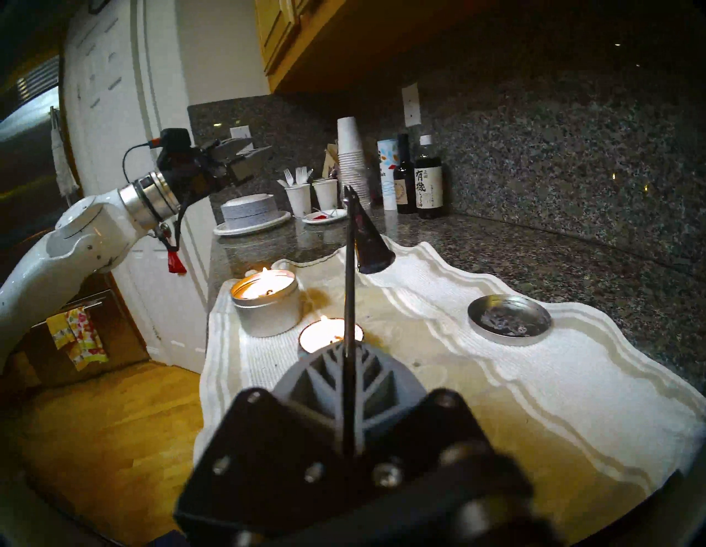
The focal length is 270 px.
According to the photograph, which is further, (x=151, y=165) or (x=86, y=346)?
(x=86, y=346)

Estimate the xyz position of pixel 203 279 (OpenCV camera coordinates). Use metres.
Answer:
(-0.659, 0.036, 1.181)

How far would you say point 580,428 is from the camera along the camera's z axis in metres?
0.147

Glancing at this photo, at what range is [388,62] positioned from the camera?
2.387 ft

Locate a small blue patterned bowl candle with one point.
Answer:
(329, 338)

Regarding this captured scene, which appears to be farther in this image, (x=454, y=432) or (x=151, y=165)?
(x=151, y=165)

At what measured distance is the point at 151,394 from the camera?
1.411 m

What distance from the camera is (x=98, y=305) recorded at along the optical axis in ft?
4.736

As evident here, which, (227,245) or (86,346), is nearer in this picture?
(227,245)

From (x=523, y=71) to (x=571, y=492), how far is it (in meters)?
0.623

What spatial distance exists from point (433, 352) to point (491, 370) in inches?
2.09

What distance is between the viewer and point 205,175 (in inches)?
14.68

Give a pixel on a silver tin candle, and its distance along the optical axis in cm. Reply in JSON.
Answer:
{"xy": [265, 305], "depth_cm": 28.9}

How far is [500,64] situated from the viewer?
452 millimetres

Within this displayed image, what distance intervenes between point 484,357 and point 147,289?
1.684 m

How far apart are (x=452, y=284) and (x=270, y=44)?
92.0 cm

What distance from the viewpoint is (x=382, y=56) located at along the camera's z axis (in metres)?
0.704

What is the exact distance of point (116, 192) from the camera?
1.091 feet

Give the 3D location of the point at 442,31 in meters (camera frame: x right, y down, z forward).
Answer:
(0.221, -0.562, 0.530)
